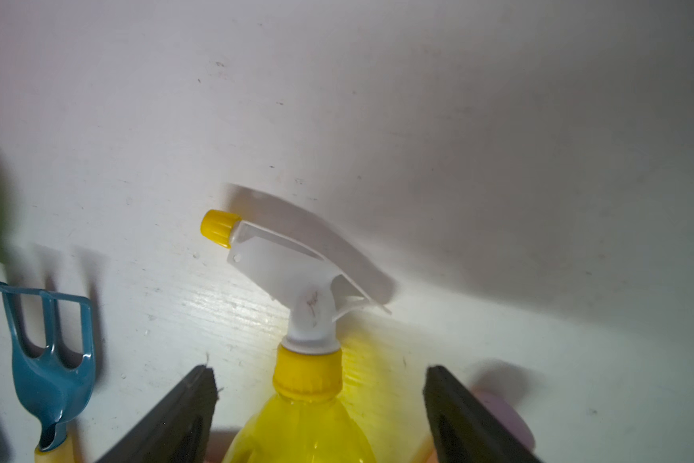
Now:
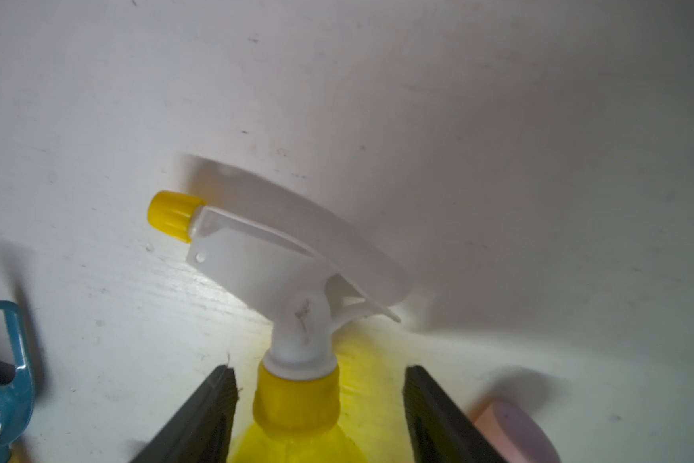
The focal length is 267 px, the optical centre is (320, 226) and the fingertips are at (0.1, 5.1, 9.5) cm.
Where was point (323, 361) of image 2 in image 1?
[328, 341]
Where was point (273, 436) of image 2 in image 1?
[288, 399]
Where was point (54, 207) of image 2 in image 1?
[127, 223]
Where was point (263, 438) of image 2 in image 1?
[281, 403]
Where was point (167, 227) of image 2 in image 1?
[214, 235]
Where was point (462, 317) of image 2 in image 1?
[445, 314]
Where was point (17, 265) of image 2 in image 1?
[94, 269]
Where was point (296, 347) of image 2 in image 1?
[307, 328]
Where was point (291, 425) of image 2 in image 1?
[302, 389]
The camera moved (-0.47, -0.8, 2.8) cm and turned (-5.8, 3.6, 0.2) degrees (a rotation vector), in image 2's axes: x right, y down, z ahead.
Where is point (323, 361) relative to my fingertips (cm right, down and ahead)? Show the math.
In image 1: (328, 341)
Lens distortion: small
Without the rotation = (328, 341) rotated by (5.8, -3.6, -0.2) degrees = (312, 310)
Parallax in y = 310 - 361 = -51 px
Pixels from centre = 310 - 226 = 84 px
Depth = (focal length × move down - pixels from centre × move ahead) / parallax = (267 × (-0.8) - 84 × 2.8) / (-51) = (-213.6 - 235.2) / (-51) = -448.8 / (-51) = 8.8 cm
Right of the camera ≈ 0.1 cm
Down from the camera ≈ 4.1 cm
Offset = (right, down, depth) - fingertips = (0.1, 4.1, 8.8) - (0.1, 5.1, 9.5) = (0.0, -1.0, -0.7) cm
Would the fingertips close on that exact spot? maybe
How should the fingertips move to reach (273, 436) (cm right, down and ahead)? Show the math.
In image 1: (288, 399)
Lens distortion: small
Without the rotation = (288, 399) rotated by (5.8, -3.6, -0.2) degrees = (274, 364)
Parallax in y = 364 - 436 = -72 px
Pixels from centre = 364 - 226 = 138 px
Depth = (focal length × move down - pixels from centre × move ahead) / parallax = (267 × (-0.8) - 138 × 2.8) / (-72) = (-213.6 - 386.4) / (-72) = -600 / (-72) = 8.3 cm
Right of the camera ≈ -1.5 cm
Down from the camera ≈ 6.1 cm
Offset = (right, down, depth) - fingertips = (-1.5, 6.1, 8.3) - (0.1, 5.1, 9.5) = (-1.6, 1.0, -1.2) cm
Would the fingertips close on that exact spot? yes
